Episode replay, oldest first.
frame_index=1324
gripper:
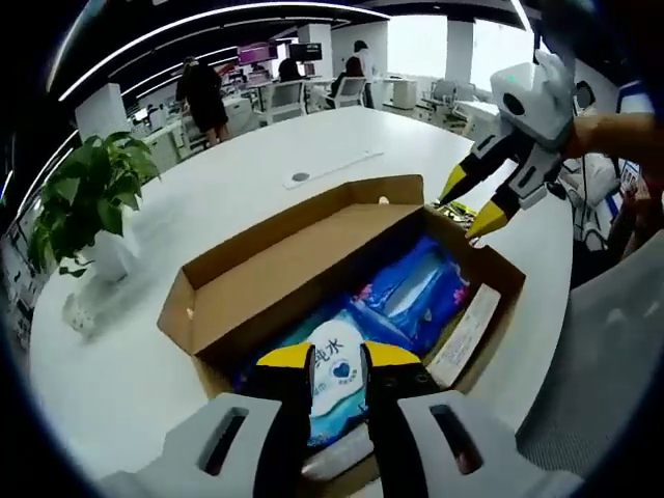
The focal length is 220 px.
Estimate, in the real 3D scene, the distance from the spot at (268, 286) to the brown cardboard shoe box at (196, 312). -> Around 98 millimetres.
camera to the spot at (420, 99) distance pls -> Around 3801 millimetres.
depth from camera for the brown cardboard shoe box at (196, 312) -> Around 201 millimetres.
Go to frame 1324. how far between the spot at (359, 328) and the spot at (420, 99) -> Around 5247 millimetres.
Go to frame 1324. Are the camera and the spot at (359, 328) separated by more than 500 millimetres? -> No.
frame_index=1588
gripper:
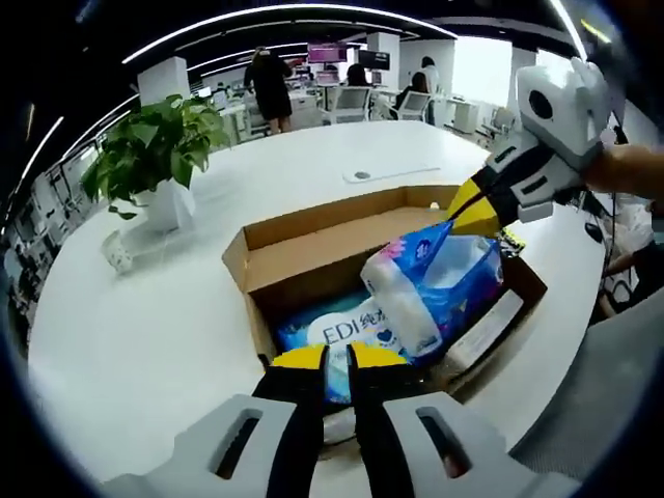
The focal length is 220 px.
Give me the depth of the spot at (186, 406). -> Around 165 millimetres.
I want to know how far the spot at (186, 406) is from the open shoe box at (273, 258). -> Around 233 millimetres.
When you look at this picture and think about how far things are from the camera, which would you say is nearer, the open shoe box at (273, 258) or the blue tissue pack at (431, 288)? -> The blue tissue pack.
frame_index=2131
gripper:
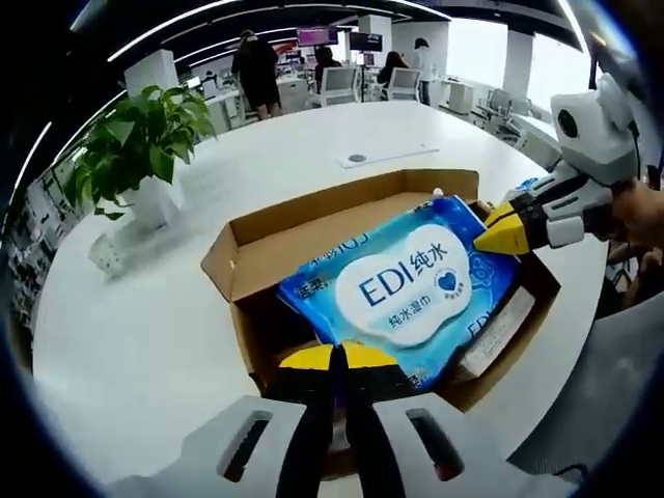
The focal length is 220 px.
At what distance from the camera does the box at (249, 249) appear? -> Around 272 millimetres.
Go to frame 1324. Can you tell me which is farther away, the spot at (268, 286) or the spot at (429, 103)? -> The spot at (429, 103).
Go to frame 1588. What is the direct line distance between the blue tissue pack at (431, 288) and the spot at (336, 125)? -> Around 1034 millimetres.
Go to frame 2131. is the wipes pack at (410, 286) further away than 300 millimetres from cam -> No.
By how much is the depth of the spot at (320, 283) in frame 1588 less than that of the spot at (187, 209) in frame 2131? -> 190 millimetres.
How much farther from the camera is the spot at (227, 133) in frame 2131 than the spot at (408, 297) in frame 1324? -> 557 millimetres.
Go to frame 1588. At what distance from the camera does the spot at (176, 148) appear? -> Around 316 millimetres.
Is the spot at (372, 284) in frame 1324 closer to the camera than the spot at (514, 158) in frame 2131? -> Yes.
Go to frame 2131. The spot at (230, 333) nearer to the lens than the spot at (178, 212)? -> Yes.
